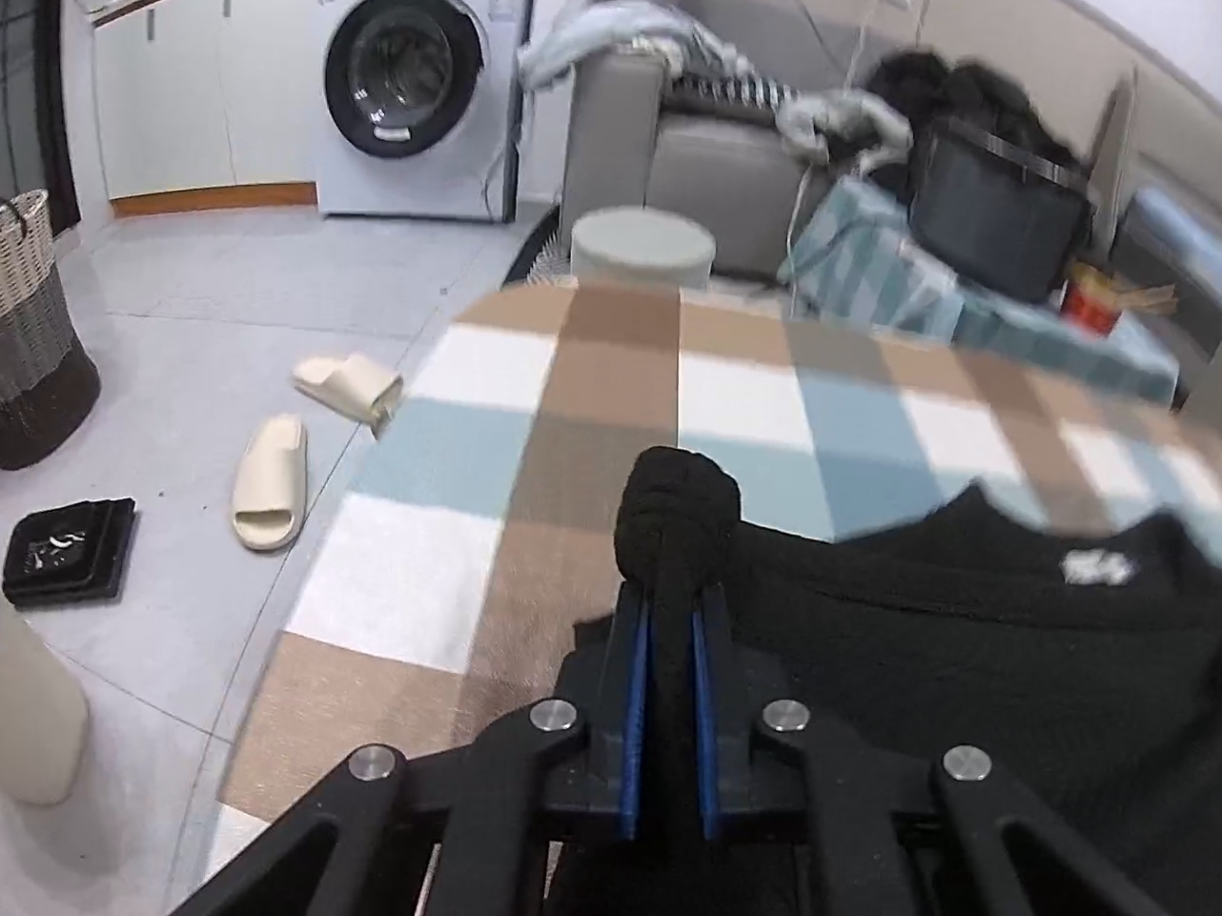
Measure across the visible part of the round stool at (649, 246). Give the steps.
True size ≈ 29.3 cm
Edges: (571, 242), (715, 250)
Size in the image = √((715 − 571)² + (250 − 242)²) = 144 px
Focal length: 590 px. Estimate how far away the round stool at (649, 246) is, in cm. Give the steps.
Depth = focal length × true size / size in the image = 590 × 29.3 / 144 = 120.0 cm
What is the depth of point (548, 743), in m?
0.07
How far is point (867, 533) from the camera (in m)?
0.25
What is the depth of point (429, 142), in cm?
130.1
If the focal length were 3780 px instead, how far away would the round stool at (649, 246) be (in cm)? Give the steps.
Depth = focal length × true size / size in the image = 3780 × 29.3 / 144 = 769.1 cm
